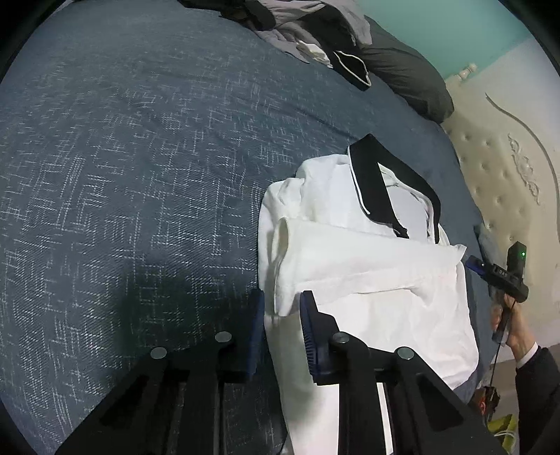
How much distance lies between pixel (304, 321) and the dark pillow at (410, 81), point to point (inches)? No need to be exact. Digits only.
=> 42
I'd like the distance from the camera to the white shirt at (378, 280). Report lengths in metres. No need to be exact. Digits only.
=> 0.18
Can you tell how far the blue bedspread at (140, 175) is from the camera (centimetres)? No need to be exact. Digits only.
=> 11
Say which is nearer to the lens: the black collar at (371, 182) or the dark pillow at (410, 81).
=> black collar
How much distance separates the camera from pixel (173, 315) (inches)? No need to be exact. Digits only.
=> 4
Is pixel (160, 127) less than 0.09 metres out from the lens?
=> No
